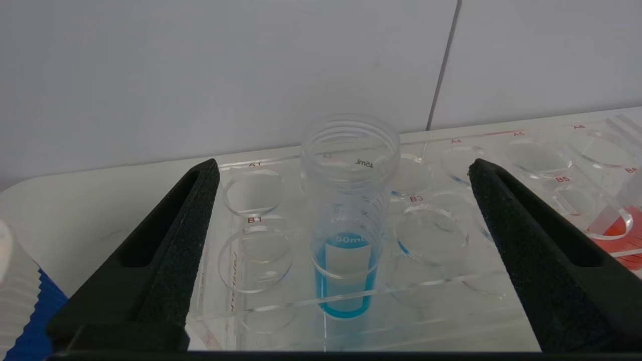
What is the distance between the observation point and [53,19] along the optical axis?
0.196 meters

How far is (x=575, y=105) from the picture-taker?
1.060ft

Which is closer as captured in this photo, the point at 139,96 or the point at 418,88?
the point at 139,96

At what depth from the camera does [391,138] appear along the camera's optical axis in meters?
0.289

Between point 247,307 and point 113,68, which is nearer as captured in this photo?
point 247,307

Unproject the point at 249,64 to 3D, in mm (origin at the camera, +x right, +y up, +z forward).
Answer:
(-50, 82, 235)

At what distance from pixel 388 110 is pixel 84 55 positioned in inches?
9.01

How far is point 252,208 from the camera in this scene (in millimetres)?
251

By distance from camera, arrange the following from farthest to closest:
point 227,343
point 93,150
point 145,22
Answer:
point 93,150 > point 145,22 > point 227,343

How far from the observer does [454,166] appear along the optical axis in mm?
267

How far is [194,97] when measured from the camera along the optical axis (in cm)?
24.7

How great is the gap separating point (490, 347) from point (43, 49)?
328mm

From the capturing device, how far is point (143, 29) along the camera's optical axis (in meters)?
0.207

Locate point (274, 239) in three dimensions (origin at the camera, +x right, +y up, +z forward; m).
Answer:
(-0.031, -0.044, 0.231)

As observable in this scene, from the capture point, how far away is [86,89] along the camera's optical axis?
0.754 ft

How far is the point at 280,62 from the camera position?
9.35 inches

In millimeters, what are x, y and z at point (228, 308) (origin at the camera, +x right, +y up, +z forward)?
(-54, -79, 197)

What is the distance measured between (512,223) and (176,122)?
24.5 centimetres

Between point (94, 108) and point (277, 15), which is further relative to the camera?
point (94, 108)

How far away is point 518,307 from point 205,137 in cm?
25.8

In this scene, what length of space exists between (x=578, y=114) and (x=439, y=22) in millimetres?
212

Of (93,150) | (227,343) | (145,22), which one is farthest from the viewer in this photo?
(93,150)

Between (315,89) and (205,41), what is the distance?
3.42 inches
